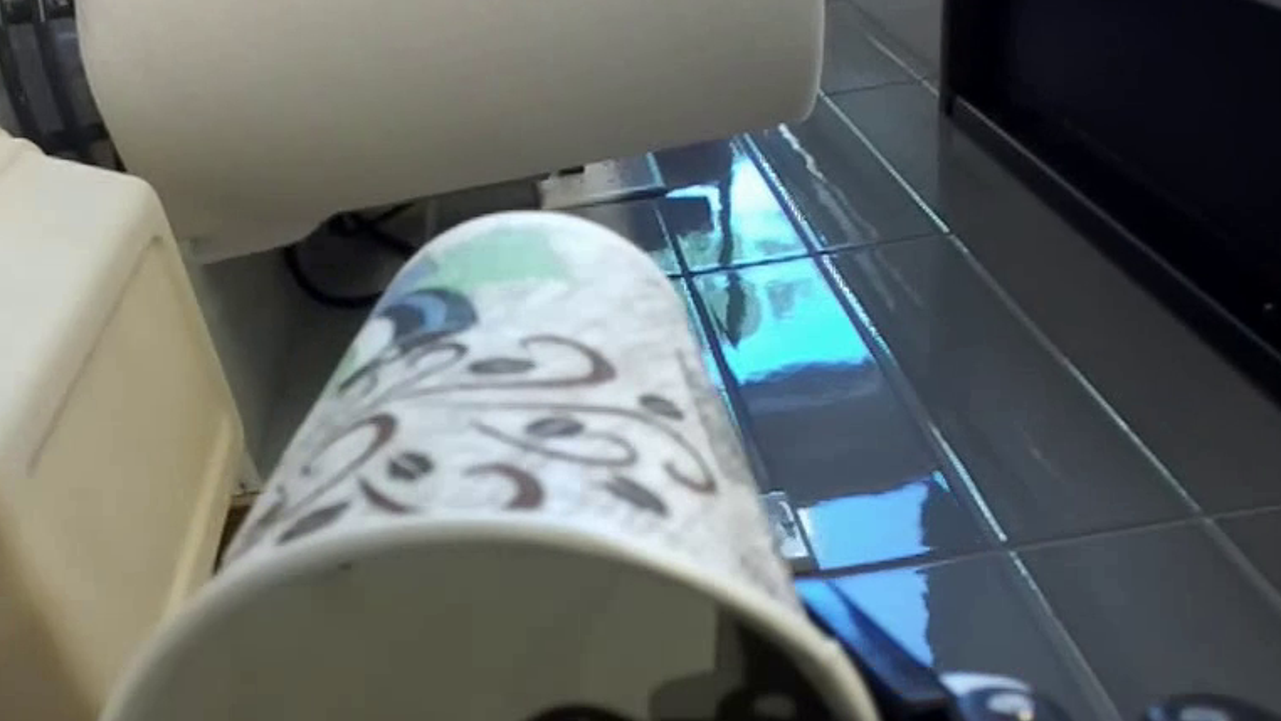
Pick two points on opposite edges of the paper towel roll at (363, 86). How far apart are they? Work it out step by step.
Actual size: about 28.0 cm
Edges: (91, 86), (816, 86)
Size in pixels = 816 - 91 = 725 px
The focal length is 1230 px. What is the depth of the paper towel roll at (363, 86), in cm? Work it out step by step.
Distance = focal length * actual size / size in pixels = 1230 * 28.0 / 725 = 47.5 cm
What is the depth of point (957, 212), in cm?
106.7
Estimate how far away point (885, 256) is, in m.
1.041
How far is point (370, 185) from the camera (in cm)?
50.5
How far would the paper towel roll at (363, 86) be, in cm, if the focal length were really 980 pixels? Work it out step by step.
Distance = focal length * actual size / size in pixels = 980 * 28.0 / 725 = 37.8 cm
